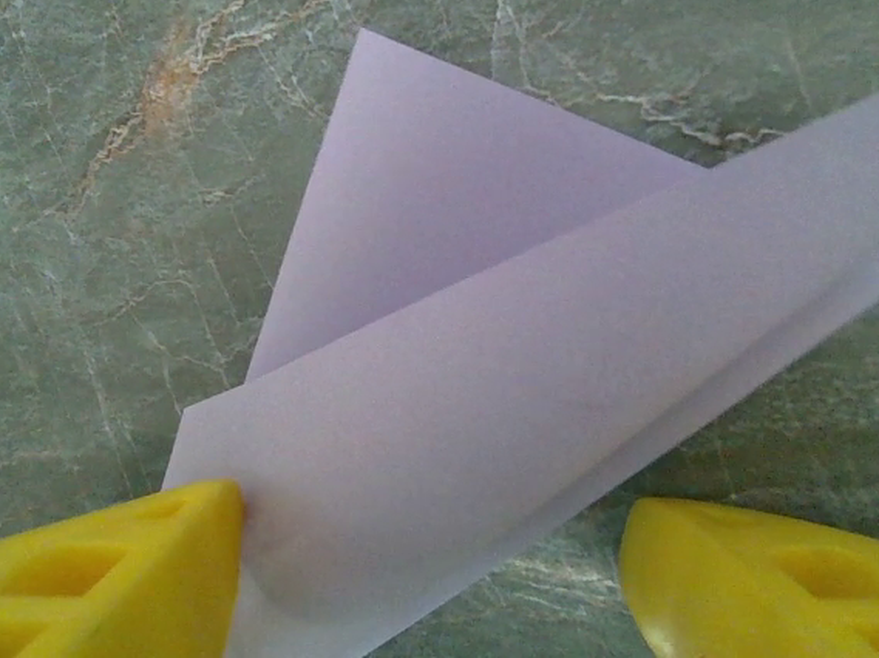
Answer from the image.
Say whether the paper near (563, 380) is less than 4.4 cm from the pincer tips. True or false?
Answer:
True
